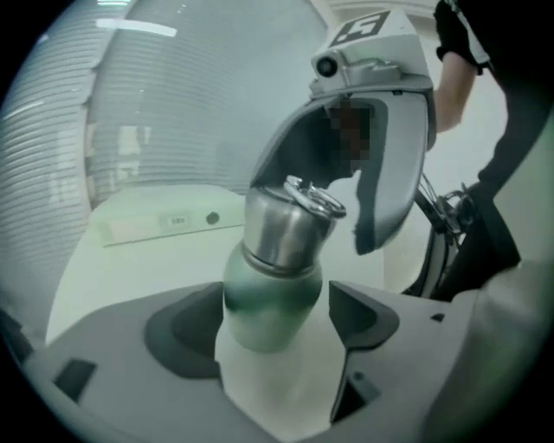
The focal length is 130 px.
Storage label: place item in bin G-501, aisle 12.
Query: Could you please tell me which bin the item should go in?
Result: Bin G-501
Query: distance camera pixel (381, 282)
Use inches. Roughly is fine. Spell it out.
Result: eight inches
Query: Is the separation between the travel cup at (269, 299) and the camera under 3.7 inches? (yes/no)
Result: yes
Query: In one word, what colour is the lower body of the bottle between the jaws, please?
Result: Green
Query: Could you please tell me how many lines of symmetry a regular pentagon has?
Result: A regular pentagon has five lines of symmetry.
Query: Say how far pixel (318, 336) is from the travel cup at (269, 299). Use inches. Roughly is fine. Spell it out.
Result: four inches
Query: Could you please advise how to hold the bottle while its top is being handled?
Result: Grip the body firmly and keep it upright.
Query: how about pixel (318, 336), is it farther than 2 inches from the camera
(yes/no)
Result: yes
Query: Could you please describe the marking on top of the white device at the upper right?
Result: It has a black and white square marker, like a printed tag.
